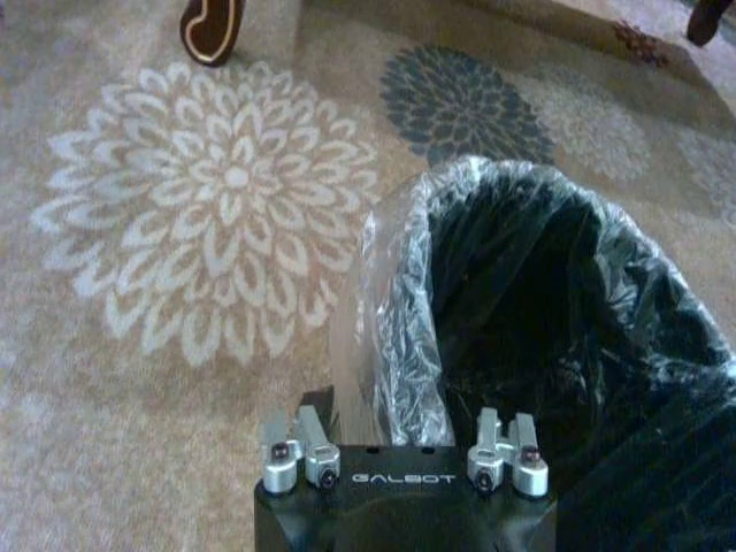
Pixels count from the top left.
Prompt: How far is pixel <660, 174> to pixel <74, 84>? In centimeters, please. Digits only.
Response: 112.1

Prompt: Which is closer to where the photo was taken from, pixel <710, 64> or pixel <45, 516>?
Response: pixel <45, 516>

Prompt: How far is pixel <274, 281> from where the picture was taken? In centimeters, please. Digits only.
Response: 46.7

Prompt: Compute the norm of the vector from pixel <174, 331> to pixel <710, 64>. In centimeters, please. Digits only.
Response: 171.7

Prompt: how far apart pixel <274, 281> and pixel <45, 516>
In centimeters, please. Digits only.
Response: 26.3

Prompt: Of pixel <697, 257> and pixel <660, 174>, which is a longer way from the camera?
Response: pixel <660, 174>

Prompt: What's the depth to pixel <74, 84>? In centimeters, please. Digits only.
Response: 52.3

